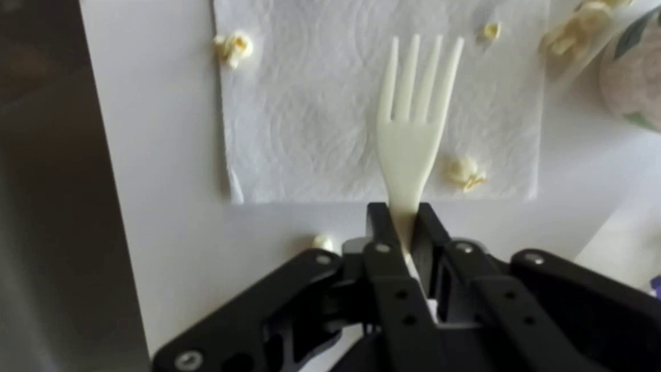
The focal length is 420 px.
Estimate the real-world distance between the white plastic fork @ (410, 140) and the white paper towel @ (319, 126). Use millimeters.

90 mm

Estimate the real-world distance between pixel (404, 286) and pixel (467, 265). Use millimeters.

27 mm

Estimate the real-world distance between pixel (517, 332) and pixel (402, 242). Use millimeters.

82 mm

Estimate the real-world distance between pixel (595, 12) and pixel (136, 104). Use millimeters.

259 mm

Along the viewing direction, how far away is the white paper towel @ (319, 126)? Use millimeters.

247 mm

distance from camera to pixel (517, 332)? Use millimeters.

85 mm

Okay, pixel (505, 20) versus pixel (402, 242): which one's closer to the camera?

Pixel (402, 242)

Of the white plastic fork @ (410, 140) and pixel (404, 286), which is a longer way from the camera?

The white plastic fork @ (410, 140)

